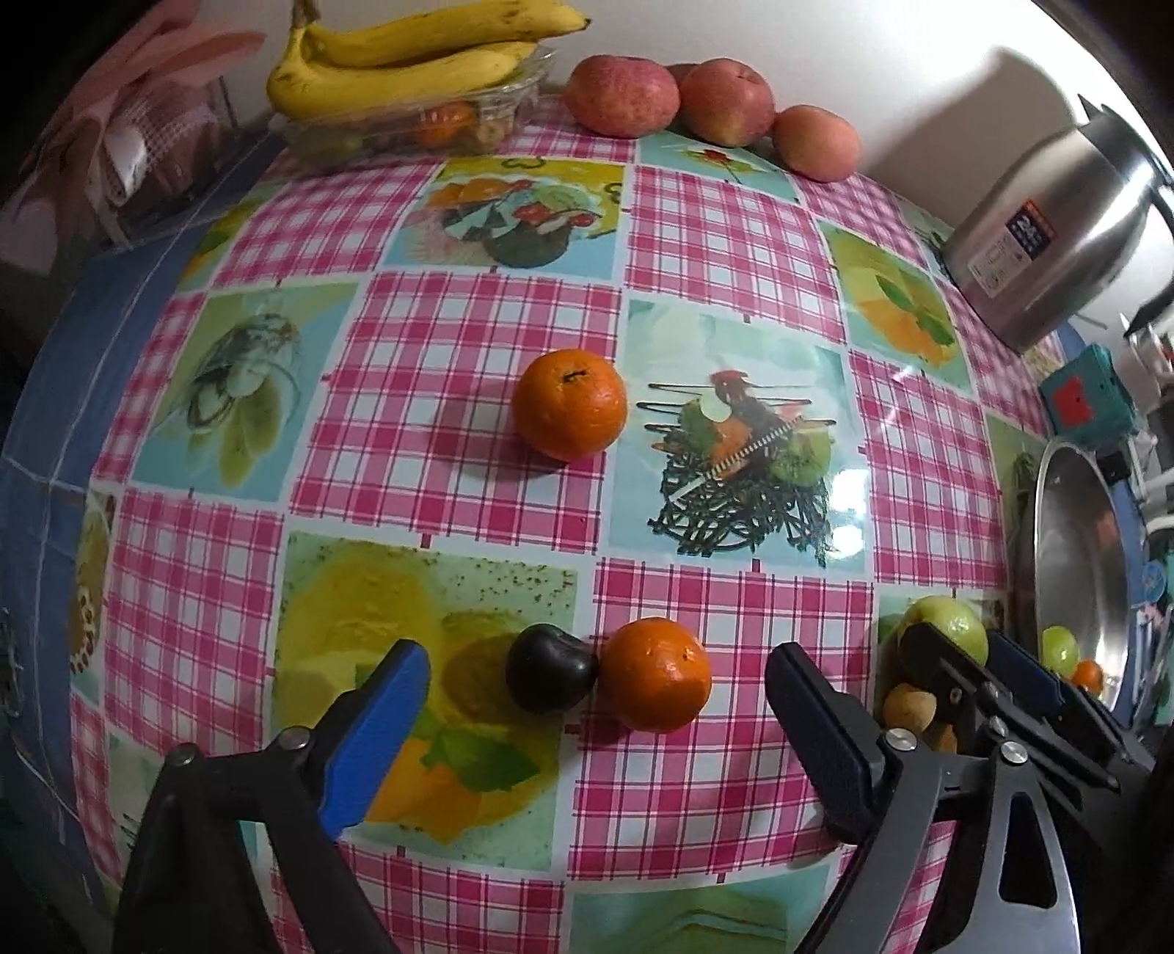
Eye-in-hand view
the dark plum at pixel (549, 666) width across (centimeters) = 2.8
3D distance between the dark plum at pixel (549, 666) and the orange at pixel (656, 685) (centimeters) = 3.2
the orange at pixel (656, 685) camera depth (centimeters) = 12.2
